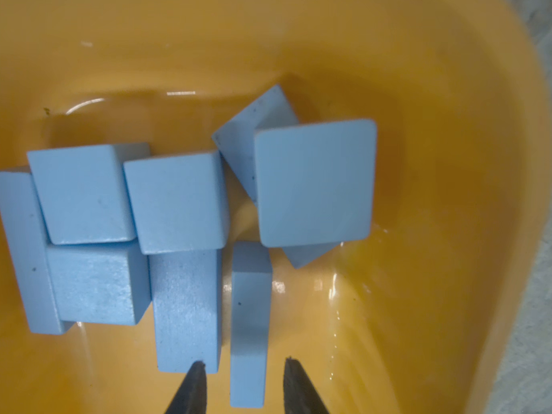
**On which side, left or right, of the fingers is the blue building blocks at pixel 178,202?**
For alignment with the blue building blocks at pixel 178,202, the direction of travel is left.

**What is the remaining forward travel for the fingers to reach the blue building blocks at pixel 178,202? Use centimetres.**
Depth-wise, along the approach, the blue building blocks at pixel 178,202 lies in front of the fingers by 1.8 centimetres.

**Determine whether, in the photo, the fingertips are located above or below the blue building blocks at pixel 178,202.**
In the photo, the fingertips are below the blue building blocks at pixel 178,202.

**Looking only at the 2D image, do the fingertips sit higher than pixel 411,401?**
Yes.

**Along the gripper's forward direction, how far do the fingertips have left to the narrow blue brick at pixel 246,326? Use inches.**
Ignoring sideways offset, the narrow blue brick at pixel 246,326 is ahead of the fingertips along the tool axis by 0.5 inches.

